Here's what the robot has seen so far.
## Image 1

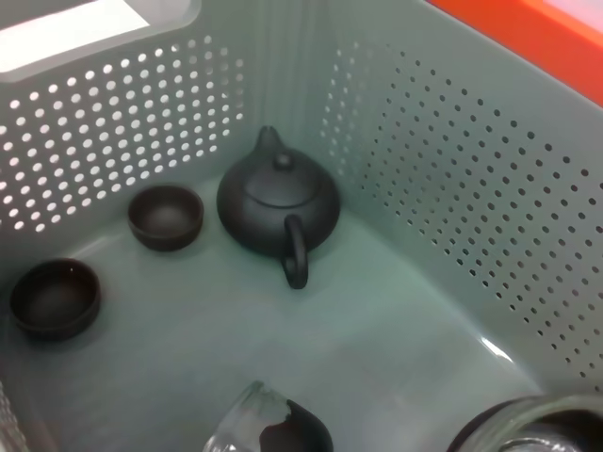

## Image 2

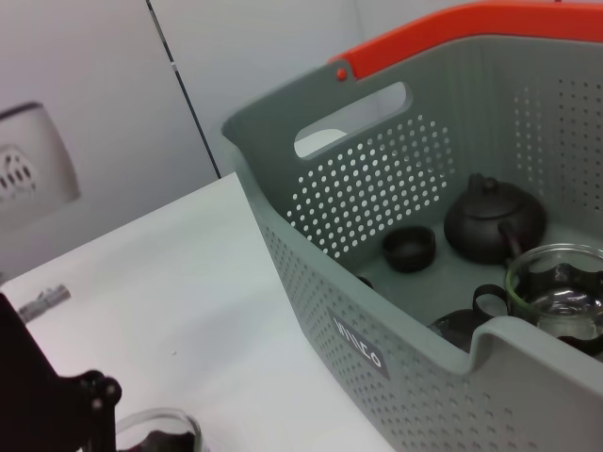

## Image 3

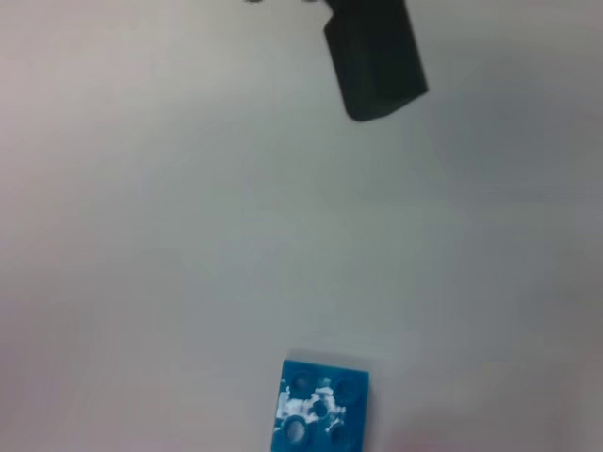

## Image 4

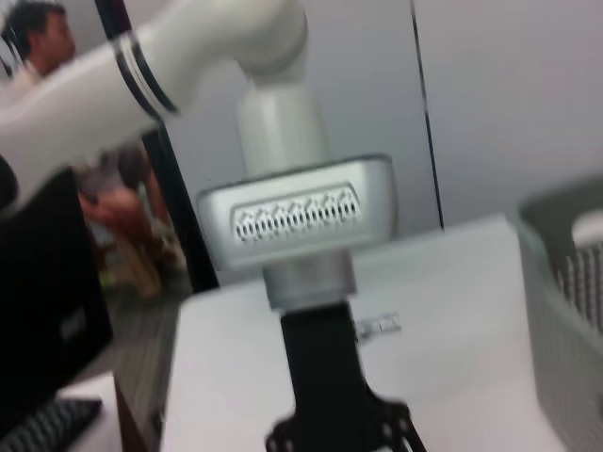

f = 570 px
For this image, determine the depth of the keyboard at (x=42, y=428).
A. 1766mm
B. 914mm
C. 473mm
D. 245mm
B
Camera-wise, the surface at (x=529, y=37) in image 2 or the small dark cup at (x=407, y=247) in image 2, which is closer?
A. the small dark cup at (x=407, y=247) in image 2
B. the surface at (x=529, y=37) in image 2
B
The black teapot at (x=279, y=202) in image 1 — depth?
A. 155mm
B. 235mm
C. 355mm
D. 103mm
C
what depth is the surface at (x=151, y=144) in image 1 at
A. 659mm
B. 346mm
B
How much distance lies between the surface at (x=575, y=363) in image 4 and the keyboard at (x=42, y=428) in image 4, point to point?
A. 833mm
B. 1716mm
A
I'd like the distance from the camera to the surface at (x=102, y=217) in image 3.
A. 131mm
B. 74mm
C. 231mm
C
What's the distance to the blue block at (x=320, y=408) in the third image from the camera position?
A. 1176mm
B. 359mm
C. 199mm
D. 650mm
C
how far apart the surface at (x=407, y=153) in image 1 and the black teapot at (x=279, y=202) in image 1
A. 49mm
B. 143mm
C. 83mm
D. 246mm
C
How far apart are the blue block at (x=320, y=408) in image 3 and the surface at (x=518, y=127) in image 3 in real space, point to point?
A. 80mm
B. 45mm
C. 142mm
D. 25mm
C
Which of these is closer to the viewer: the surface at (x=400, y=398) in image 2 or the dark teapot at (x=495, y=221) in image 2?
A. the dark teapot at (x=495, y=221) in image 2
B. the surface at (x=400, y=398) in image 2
B
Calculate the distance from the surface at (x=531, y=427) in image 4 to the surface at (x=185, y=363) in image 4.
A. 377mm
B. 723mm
A
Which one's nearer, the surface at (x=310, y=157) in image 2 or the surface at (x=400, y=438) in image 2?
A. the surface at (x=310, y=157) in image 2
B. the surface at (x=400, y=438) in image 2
B
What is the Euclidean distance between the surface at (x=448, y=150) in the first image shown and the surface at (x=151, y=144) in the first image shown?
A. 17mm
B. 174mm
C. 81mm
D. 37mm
B
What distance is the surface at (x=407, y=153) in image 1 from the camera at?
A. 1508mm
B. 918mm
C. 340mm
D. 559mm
C
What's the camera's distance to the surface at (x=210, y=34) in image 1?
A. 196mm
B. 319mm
B
